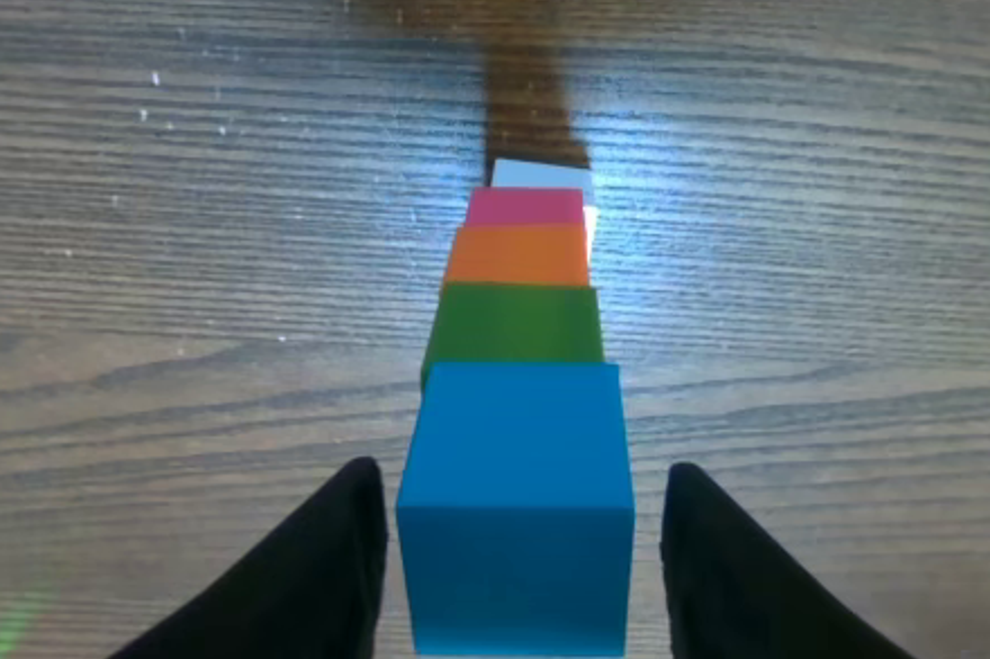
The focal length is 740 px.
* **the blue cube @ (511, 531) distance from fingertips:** 2.0 centimetres
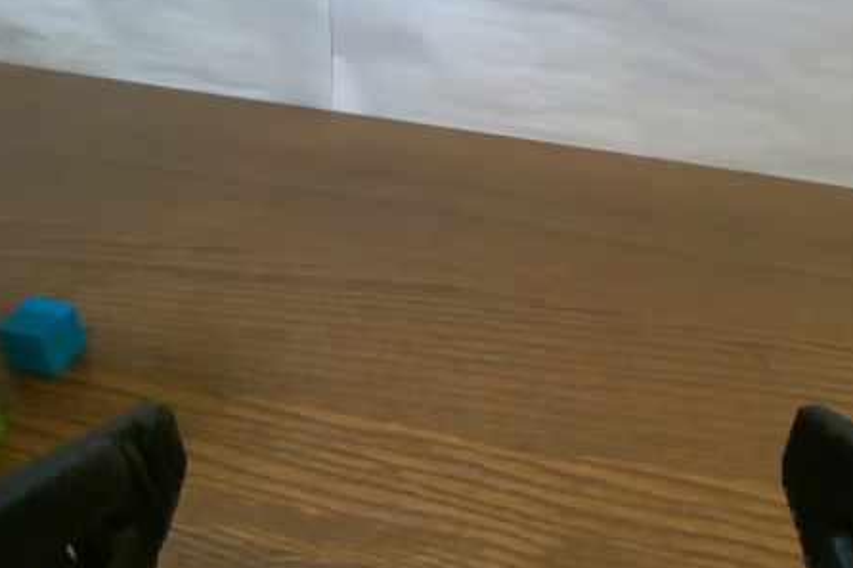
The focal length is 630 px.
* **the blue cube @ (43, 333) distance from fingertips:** 30.5 centimetres
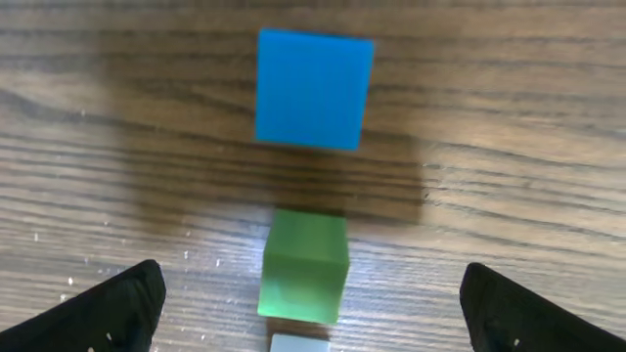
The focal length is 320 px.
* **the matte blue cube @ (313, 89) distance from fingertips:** 5.7 centimetres
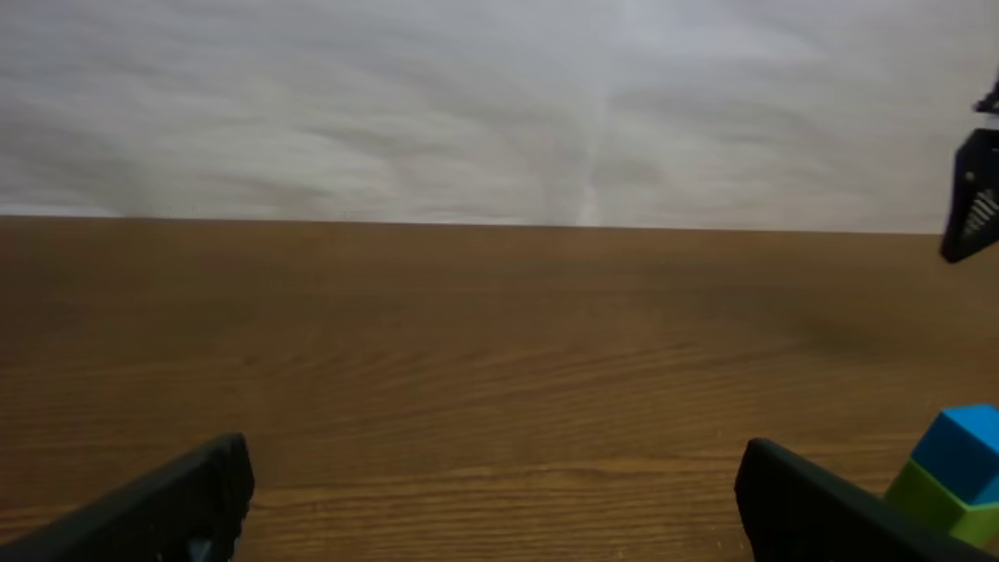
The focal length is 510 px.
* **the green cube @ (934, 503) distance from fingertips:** 23.9 centimetres
